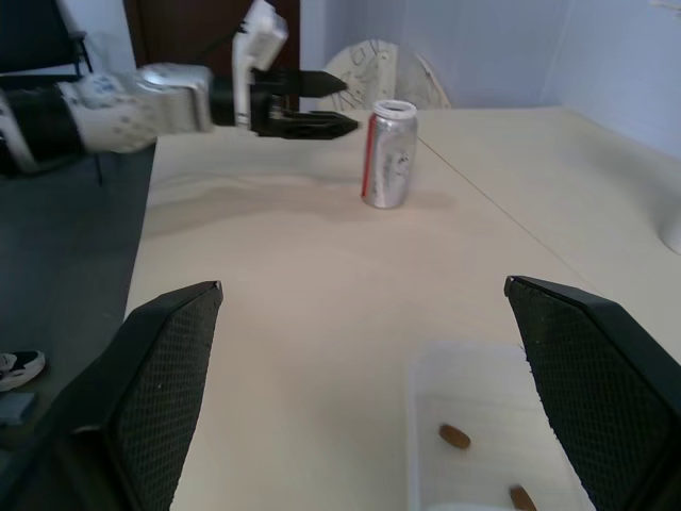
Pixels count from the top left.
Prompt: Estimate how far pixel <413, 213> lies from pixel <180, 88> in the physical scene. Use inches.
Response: 10.6 inches or so.

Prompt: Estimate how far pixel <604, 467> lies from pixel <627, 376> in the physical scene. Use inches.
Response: 0.7 inches or so.

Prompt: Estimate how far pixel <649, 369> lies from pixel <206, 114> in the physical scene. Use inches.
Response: 15.6 inches or so.

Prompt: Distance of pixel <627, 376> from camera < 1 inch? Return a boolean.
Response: False

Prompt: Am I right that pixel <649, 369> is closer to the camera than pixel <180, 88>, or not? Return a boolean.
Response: True

